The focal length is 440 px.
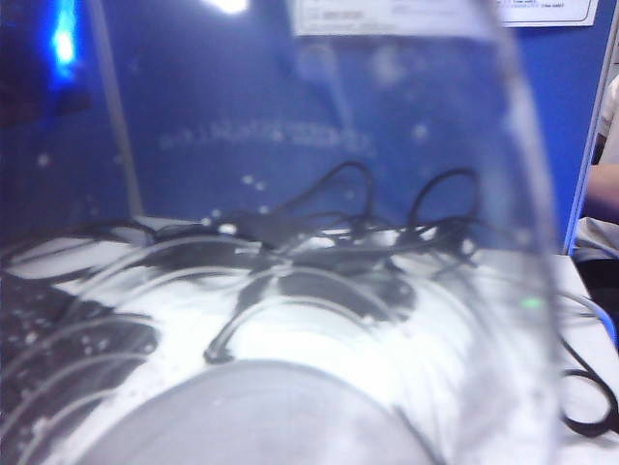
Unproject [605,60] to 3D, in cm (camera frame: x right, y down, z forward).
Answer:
(22.8, -13.7, 34.8)

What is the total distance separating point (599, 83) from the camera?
355 millimetres

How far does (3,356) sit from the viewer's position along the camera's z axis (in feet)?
0.81

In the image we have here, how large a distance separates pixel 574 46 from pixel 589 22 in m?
0.02

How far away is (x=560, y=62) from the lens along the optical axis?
1.193ft

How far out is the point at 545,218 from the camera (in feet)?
1.36

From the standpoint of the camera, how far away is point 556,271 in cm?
38.7

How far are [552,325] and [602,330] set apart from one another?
45mm

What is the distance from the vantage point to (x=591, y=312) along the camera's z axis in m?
0.35

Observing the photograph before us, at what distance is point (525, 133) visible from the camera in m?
0.40

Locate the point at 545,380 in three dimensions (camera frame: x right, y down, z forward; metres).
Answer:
(0.140, 0.090, 0.271)

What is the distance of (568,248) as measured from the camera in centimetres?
41.1

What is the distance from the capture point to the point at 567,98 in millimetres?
370

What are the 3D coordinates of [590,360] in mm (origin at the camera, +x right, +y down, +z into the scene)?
(185, 86, 298)
